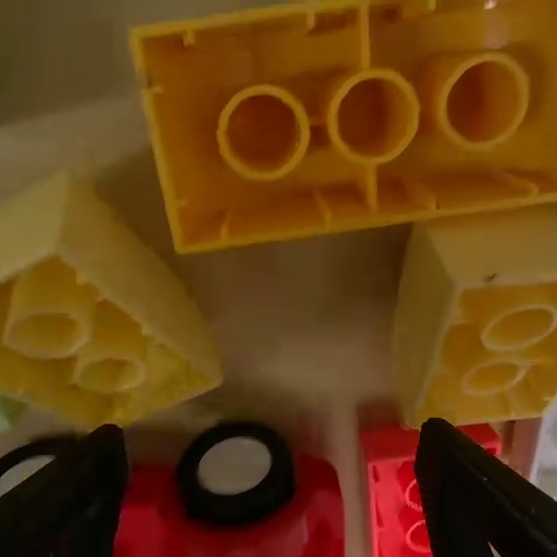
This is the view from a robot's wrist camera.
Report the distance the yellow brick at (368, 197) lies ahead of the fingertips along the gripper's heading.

8 millimeters forward.

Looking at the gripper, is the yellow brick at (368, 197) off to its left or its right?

The answer is right.

